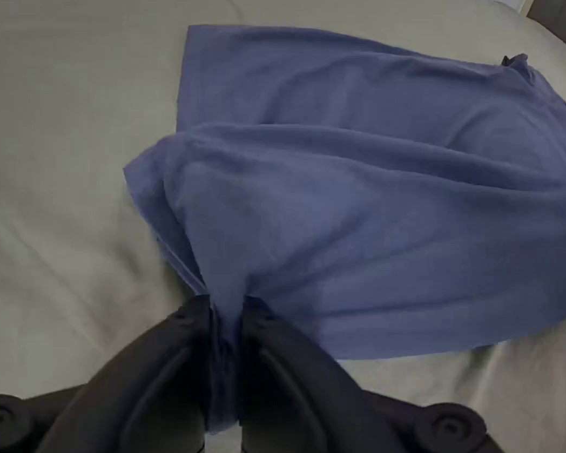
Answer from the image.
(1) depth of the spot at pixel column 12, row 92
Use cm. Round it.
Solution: 19 cm.
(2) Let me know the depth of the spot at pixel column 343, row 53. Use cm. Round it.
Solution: Approximately 27 cm.
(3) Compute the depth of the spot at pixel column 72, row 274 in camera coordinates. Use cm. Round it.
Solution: Roughly 15 cm.
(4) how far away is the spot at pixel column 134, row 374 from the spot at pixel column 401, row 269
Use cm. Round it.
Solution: Close to 16 cm.
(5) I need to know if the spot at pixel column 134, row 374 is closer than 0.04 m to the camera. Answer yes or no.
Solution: No.
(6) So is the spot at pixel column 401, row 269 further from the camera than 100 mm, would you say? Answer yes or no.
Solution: Yes.
